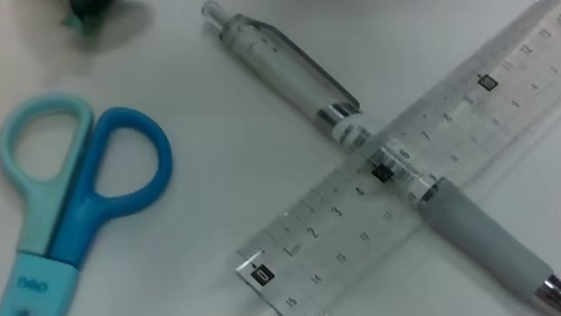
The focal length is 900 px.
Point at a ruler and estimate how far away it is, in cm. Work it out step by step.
Location: (332, 239)
Opposite edges: (403, 113), (465, 185)
Size in the image = √((465 - 403)² + (185 - 113)²) = 95 px
Physical size ≈ 2.9 cm
Distance = focal length · physical size / size in the image = 900 · 2.9 / 95 = 27.5 cm
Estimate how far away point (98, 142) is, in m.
0.276
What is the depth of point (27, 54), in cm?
29.5
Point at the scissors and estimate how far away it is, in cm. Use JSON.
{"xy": [64, 215], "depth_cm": 26.5}
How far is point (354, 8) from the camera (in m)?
0.302
